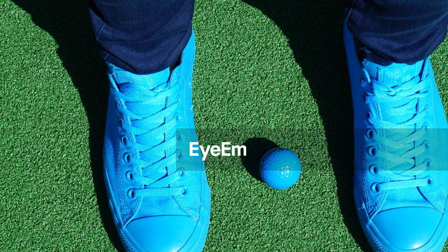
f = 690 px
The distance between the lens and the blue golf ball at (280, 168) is 70.5 cm.
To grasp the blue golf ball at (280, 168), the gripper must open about 4.3 cm.
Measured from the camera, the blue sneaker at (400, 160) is 70.4 cm away.
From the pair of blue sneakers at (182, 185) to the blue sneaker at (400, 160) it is 22.6 cm.
